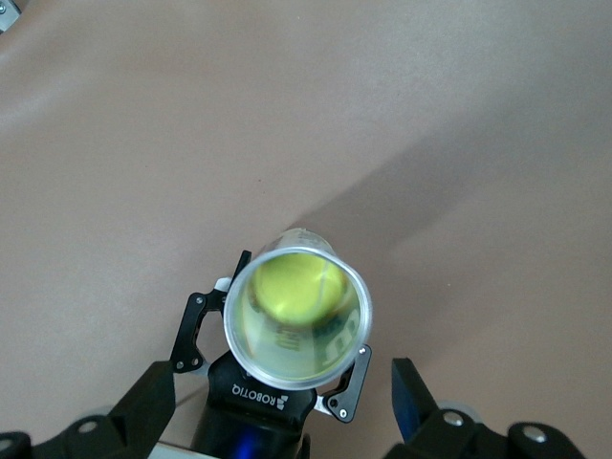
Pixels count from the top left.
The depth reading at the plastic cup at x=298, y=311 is nine inches.
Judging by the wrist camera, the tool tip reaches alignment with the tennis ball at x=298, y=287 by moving up.
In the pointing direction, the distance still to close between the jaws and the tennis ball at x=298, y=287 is two inches.
